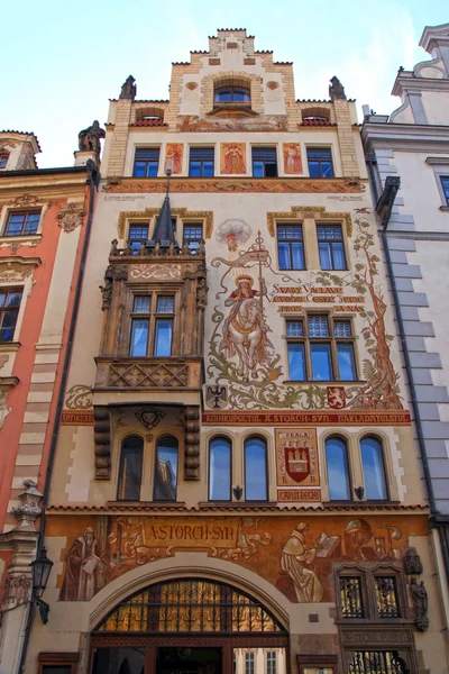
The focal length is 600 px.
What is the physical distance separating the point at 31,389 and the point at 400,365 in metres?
10.5

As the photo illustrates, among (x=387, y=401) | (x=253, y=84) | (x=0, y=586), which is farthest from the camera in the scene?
(x=253, y=84)

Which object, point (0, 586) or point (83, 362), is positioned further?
point (83, 362)

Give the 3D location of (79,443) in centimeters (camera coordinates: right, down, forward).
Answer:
(-388, 283, 1597)

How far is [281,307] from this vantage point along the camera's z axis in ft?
60.1

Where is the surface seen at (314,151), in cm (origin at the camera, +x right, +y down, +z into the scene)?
(338, -694, 2233)

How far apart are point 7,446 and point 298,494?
780 centimetres

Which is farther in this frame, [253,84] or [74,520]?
[253,84]

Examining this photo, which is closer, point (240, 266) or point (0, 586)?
point (0, 586)

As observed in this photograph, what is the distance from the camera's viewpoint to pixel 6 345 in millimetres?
17562

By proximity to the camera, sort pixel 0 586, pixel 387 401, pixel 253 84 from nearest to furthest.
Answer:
pixel 0 586 → pixel 387 401 → pixel 253 84

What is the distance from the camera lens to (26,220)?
20734 millimetres

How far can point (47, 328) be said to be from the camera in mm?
17906

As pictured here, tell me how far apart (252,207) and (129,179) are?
456 centimetres

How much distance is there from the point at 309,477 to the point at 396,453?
96.2 inches

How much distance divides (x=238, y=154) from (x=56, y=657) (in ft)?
55.6

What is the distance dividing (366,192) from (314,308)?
5.38 m

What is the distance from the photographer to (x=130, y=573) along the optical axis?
14.2 m

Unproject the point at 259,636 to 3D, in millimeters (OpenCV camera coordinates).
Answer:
(812, 6868, 13719)

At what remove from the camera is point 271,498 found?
15203 millimetres

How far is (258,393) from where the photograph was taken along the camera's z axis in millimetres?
16672

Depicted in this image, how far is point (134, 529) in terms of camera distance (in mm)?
14734

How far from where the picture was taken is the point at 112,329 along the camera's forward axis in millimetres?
16500
